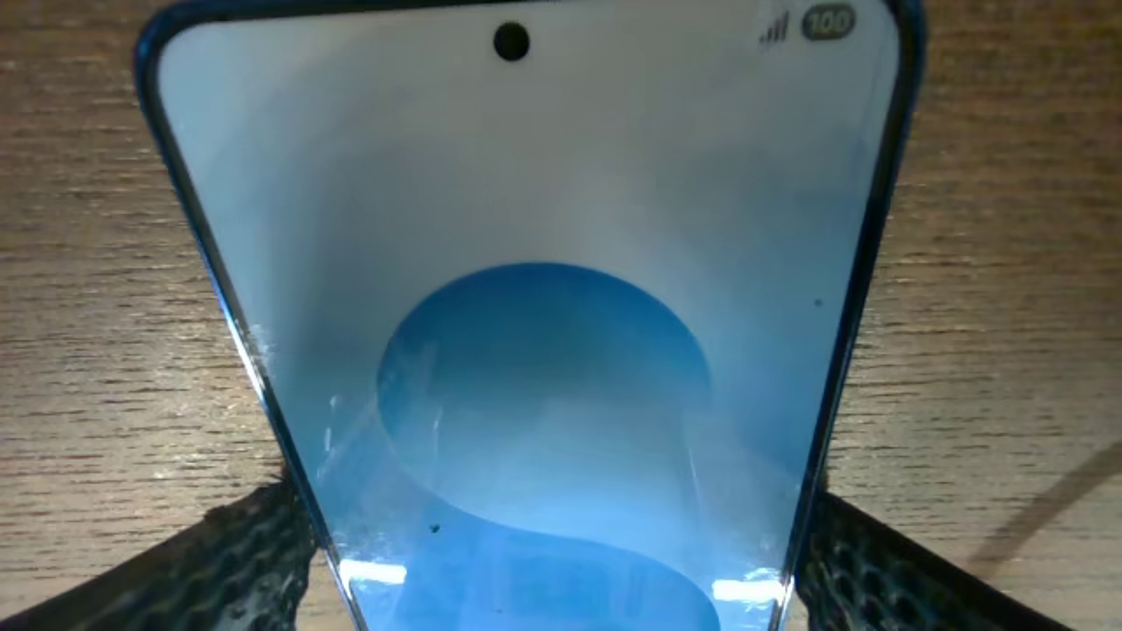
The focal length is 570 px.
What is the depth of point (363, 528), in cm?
8.6
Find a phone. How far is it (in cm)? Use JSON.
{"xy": [535, 200], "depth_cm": 5.9}
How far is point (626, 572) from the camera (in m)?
0.088
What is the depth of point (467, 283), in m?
0.064
